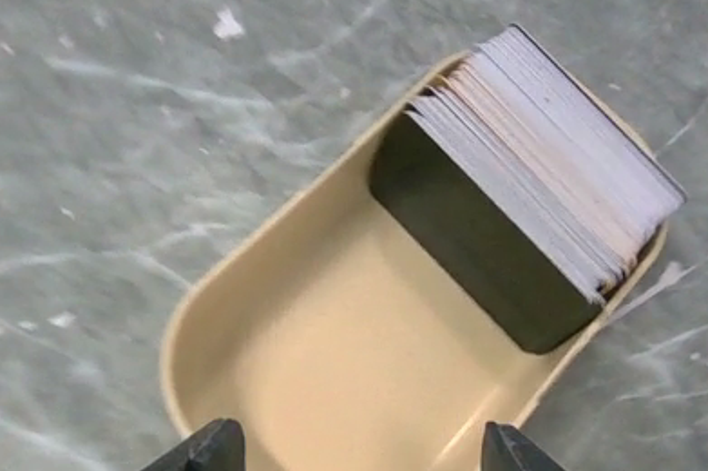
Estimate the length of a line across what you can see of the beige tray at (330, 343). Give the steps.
Real size ≈ 10.9 cm
Edges: (274, 215), (521, 422)
Apparent size = sqrt((521 - 274)^2 + (422 - 215)^2) = 322 px
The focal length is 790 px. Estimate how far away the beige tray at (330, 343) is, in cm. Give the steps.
Depth = focal length * real size / apparent size = 790 * 10.9 / 322 = 26.7 cm
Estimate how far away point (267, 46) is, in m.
0.315
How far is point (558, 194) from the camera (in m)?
0.255
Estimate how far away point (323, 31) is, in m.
0.322
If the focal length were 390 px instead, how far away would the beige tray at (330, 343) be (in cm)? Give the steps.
Depth = focal length * real size / apparent size = 390 * 10.9 / 322 = 13.2 cm
